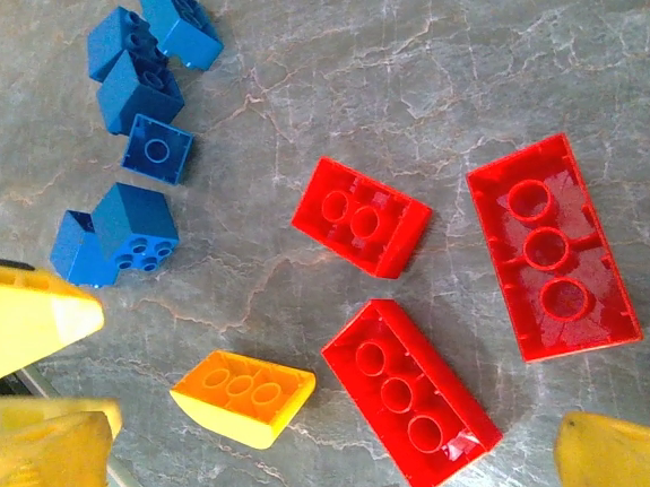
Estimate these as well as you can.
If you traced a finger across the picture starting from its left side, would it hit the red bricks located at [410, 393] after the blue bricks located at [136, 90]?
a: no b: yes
b: yes
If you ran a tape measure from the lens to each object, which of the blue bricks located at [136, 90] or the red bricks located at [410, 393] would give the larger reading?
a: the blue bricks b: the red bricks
a: the blue bricks
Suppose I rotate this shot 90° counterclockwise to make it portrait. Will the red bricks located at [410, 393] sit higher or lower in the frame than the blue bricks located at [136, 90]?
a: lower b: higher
b: higher
